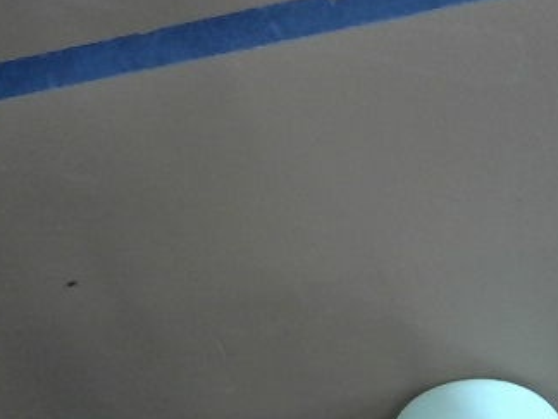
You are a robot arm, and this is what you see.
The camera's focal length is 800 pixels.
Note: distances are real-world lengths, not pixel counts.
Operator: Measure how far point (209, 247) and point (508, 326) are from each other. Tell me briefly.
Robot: Point (209, 247) and point (508, 326) sit about 0.092m from each other.
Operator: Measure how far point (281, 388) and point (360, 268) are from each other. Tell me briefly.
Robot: Point (281, 388) and point (360, 268) sit about 0.057m from each other.
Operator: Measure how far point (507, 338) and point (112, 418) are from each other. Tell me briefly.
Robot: Point (507, 338) and point (112, 418) sit about 0.135m from each other.
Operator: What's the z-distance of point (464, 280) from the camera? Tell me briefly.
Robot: The photo places point (464, 280) at a depth of 0.229m.
